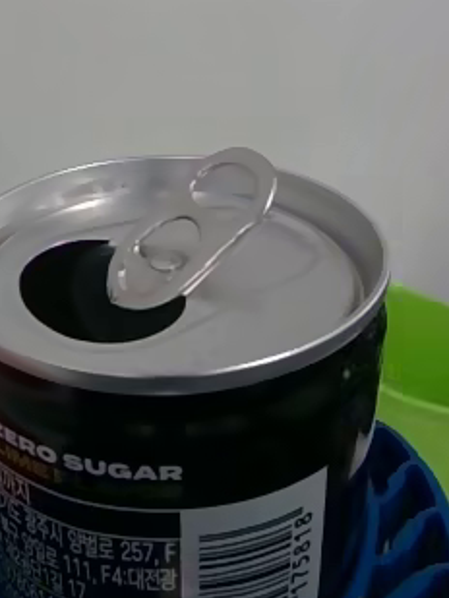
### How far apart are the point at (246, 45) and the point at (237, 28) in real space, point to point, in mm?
about 19 mm

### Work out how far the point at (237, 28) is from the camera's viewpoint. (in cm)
about 53 cm

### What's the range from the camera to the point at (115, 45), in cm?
about 45 cm

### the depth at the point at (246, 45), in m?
about 0.54 m

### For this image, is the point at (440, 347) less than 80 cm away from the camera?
yep

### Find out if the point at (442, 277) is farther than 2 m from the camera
nope

